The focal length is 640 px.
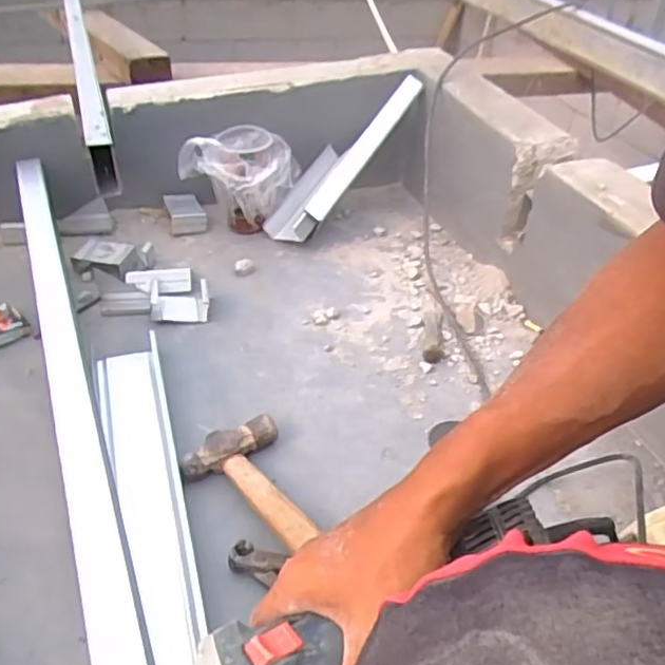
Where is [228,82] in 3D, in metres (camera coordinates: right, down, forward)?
(-0.170, -0.409, 1.051)

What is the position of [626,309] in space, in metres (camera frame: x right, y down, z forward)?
(0.163, -0.013, 0.352)

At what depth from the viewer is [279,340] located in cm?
85.9

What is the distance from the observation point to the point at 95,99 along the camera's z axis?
3.106 feet

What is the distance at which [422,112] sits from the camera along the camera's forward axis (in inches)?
43.72

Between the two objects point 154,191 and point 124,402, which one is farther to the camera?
point 154,191

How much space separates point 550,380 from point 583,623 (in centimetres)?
22.1

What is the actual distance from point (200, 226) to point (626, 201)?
63.9cm

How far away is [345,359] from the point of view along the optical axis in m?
0.846

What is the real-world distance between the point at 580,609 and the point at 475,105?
961mm

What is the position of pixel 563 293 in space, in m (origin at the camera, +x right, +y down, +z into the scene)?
(0.315, -0.053, 0.869)

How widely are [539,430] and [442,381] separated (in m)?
0.463

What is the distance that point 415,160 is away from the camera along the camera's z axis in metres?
1.204

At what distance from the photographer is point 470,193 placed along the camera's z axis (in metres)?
1.009

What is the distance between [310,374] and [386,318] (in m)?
0.159

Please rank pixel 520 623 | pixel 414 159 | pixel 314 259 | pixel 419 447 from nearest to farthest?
pixel 520 623 < pixel 419 447 < pixel 314 259 < pixel 414 159

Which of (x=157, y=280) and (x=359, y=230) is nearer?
(x=157, y=280)

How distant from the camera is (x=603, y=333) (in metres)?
0.353

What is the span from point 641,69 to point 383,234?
1.907 ft

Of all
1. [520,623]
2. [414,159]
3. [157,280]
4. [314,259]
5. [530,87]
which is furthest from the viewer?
[530,87]

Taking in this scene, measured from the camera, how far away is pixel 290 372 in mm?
819

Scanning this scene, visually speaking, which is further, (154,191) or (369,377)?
(154,191)

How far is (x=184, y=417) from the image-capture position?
754 millimetres
